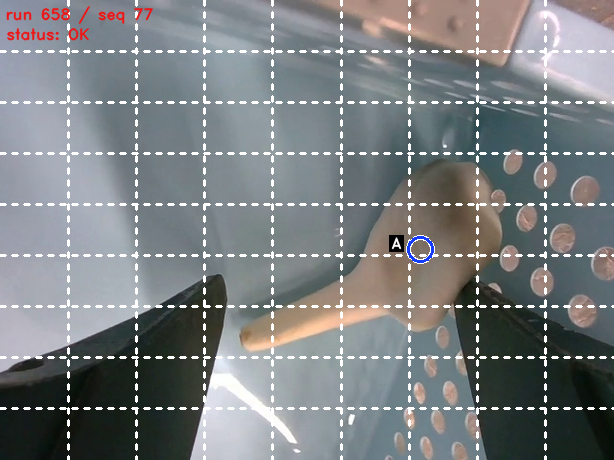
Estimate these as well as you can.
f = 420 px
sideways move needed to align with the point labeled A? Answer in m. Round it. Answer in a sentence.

In the left-right direction, the point labeled A is displaced from the claw by 0.03 meters right.

